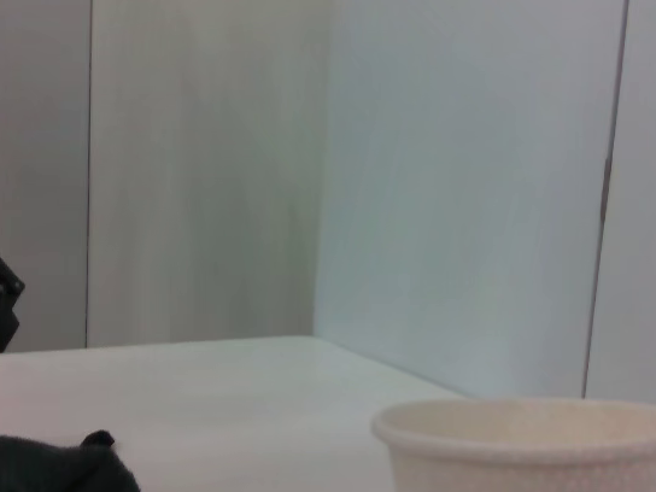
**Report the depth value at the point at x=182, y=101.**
Roughly 144.0 cm from the viewpoint.

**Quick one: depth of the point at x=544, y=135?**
I'd estimate 60.6 cm.

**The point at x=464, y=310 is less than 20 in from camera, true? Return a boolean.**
False

